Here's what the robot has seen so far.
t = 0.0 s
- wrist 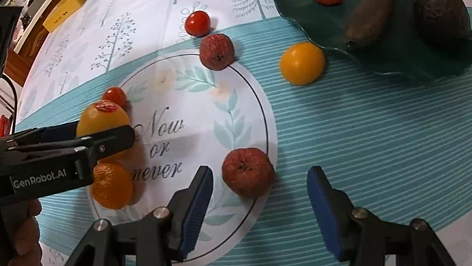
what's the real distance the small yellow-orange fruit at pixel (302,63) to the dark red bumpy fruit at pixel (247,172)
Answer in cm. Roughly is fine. 8
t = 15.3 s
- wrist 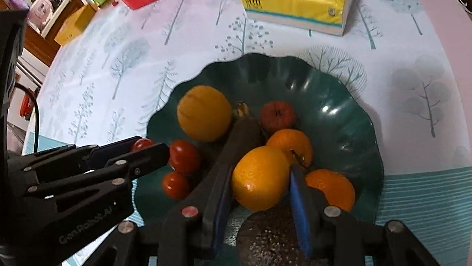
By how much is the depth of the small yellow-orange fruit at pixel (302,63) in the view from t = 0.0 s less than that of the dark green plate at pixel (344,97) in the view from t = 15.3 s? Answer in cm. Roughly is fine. 4
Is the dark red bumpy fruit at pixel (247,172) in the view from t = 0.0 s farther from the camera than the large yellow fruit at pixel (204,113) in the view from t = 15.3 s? no
